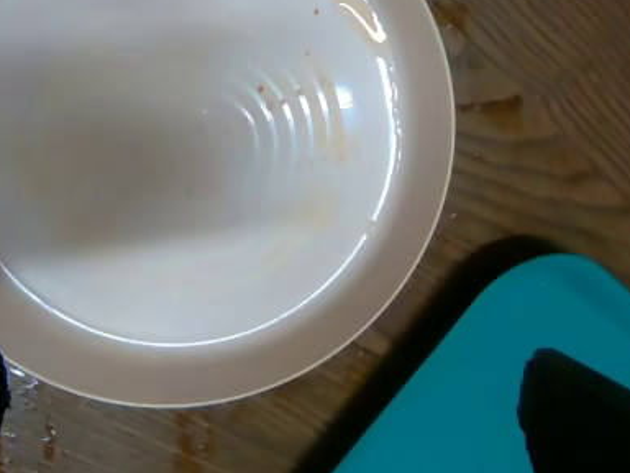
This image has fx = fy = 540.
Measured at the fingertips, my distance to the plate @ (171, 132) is 11.7 cm.
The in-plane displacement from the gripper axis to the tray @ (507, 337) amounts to 12.3 cm to the right and 11.4 cm down.
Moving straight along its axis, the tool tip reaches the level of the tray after 13.4 cm.
